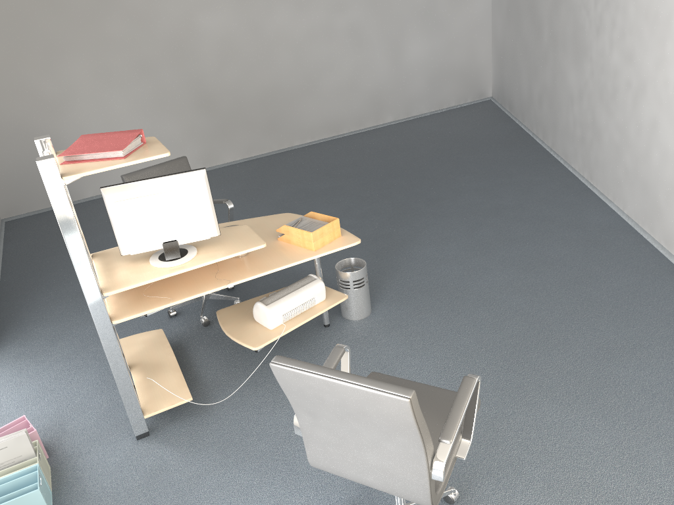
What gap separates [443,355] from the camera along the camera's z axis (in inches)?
137

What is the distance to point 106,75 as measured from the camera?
6.58m

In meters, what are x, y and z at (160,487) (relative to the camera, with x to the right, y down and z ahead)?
(-0.85, 1.14, 2.82)

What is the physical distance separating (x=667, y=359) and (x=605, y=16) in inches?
119

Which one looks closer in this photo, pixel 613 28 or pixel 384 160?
pixel 613 28

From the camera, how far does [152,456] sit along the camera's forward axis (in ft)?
9.89

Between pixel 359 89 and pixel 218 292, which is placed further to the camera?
pixel 359 89

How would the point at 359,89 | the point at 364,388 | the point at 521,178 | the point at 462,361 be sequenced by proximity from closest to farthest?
1. the point at 364,388
2. the point at 462,361
3. the point at 521,178
4. the point at 359,89

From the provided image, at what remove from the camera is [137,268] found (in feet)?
9.76

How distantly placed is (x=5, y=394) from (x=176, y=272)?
1683 millimetres

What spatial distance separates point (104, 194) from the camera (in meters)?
2.86

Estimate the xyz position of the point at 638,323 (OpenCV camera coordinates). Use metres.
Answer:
(1.82, 0.43, 3.53)

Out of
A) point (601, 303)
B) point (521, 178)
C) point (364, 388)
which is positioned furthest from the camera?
point (521, 178)

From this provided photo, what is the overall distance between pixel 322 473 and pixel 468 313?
1.55 meters

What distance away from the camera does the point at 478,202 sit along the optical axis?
5.47 metres

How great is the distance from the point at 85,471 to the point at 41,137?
170cm

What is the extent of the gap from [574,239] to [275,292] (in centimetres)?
251

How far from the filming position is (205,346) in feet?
12.7

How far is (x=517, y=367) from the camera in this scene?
329cm

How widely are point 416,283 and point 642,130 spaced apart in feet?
6.79

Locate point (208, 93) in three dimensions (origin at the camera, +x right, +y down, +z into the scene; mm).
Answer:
(-1569, -1948, 7153)

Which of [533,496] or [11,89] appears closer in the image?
[533,496]

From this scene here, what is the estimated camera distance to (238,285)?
4.57 meters
